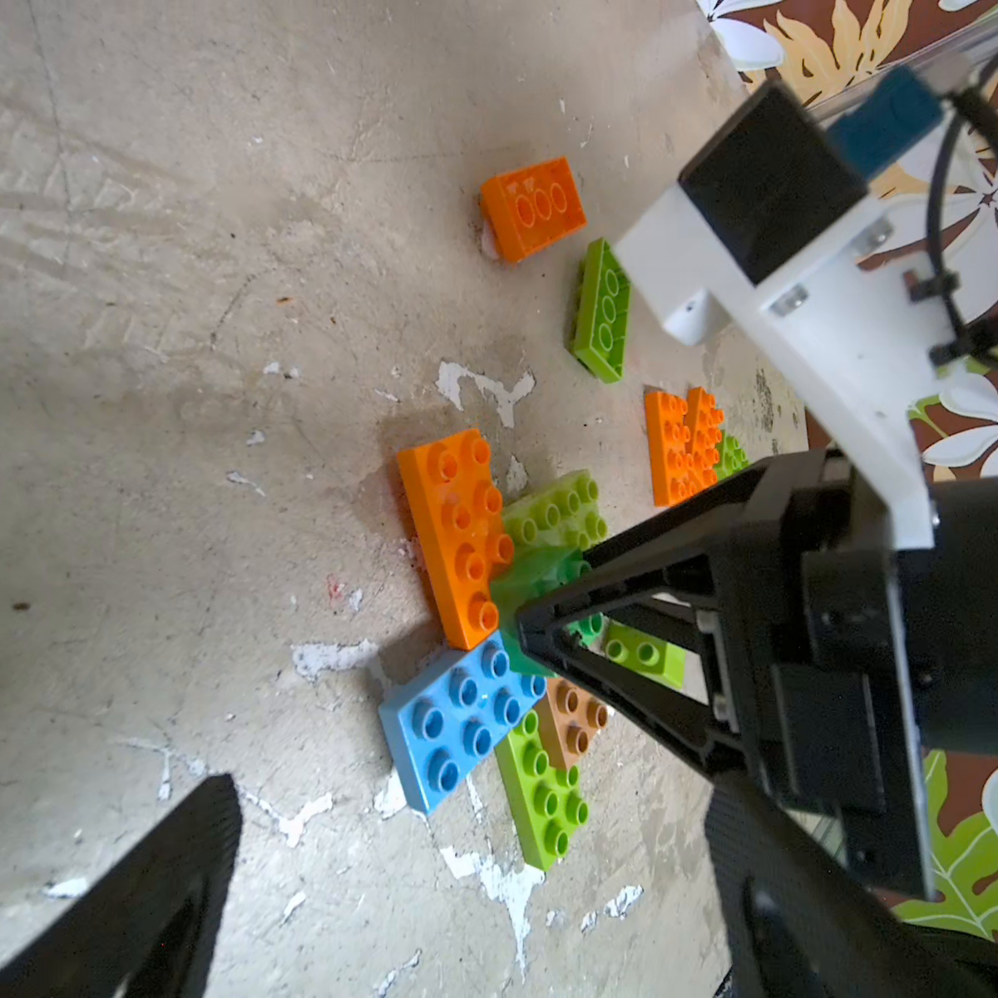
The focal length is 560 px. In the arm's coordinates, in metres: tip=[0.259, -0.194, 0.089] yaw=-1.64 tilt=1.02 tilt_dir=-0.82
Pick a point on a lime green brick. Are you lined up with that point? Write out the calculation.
Lime green brick: pixel (541, 788)
Going straight down, the gripper lands at: (260, 739)
Error right in the image ≈ 0.108 m
Error up in the image ≈ -0.032 m
Image right, in the arm's axes = (cos(yaw), sin(yaw)) = (cos(-1.64), sin(-1.64)) = (-0.069, -0.998)
Image up, in the arm's axes = (-sin(yaw), cos(yaw)) = (0.998, -0.069)
Move = error right · image right + error up · image up = 0.108 · (-0.069, -0.998) + (-0.032) · (0.998, -0.069) = (-0.039, -0.106) m
New position = tip + move = (0.259, -0.194) + (-0.039, -0.106) = (0.220, -0.300) m
Distance to move = √((-0.039)² + (-0.106)²) = 0.113 m
Lined up (within 0.02 m)? 0.113 ≥ 0.02, so no
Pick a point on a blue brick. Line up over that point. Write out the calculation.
Blue brick: pixel (452, 712)
Going straight down, the gripper lands at: (260, 739)
Error right in the image ≈ 0.055 m
Error up in the image ≈ 0.001 m
Image right, in the arm's axes = (cos(yaw), sin(yaw)) = (cos(-1.64), sin(-1.64)) = (-0.069, -0.998)
Image up, in the arm's axes = (-sin(yaw), cos(yaw)) = (0.998, -0.069)
Move = error right · image right + error up · image up = 0.055 · (-0.069, -0.998) + 0.001 · (0.998, -0.069) = (-0.003, -0.055) m
New position = tip + move = (0.259, -0.194) + (-0.003, -0.055) = (0.256, -0.249) m
Distance to move = √((-0.003)² + (-0.055)²) = 0.055 m
Lined up to begin with (within 0.02 m)? 0.055 ≥ 0.02, so no
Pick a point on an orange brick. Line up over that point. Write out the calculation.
Orange brick: pixel (452, 496)
Going straight down, the gripper lands at: (260, 739)
Error right in the image ≈ 0.054 m
Error up in the image ≈ 0.066 m
Image right, in the arm's axes = (cos(yaw), sin(yaw)) = (cos(-1.64), sin(-1.64)) = (-0.069, -0.998)
Image up, in the arm's axes = (-sin(yaw), cos(yaw)) = (0.998, -0.069)
Move = error right · image right + error up · image up = 0.054 · (-0.069, -0.998) + 0.066 · (0.998, -0.069) = (0.062, -0.058) m
New position = tip + move = (0.259, -0.194) + (0.062, -0.058) = (0.321, -0.252) m
Distance to move = √(0.062² + (-0.058)²) = 0.085 m
Lined up to begin with (within 0.02 m)? 0.085 ≥ 0.02, so no
